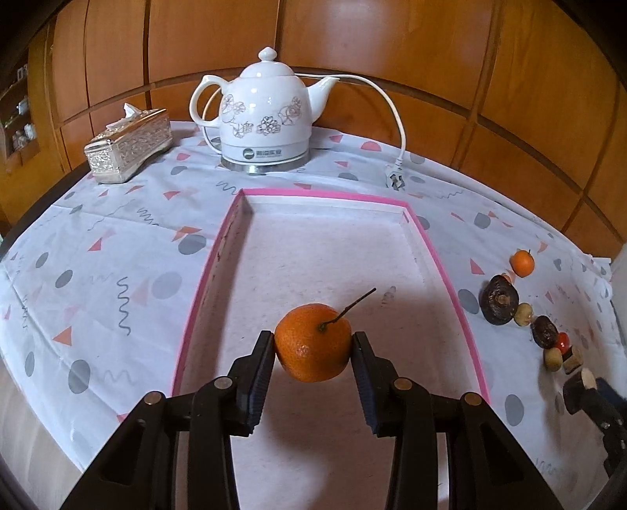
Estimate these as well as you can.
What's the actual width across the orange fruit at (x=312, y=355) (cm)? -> ~3 centimetres
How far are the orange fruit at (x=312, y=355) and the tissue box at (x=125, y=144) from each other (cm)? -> ~46 centimetres
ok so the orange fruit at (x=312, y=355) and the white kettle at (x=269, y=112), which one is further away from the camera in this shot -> the white kettle
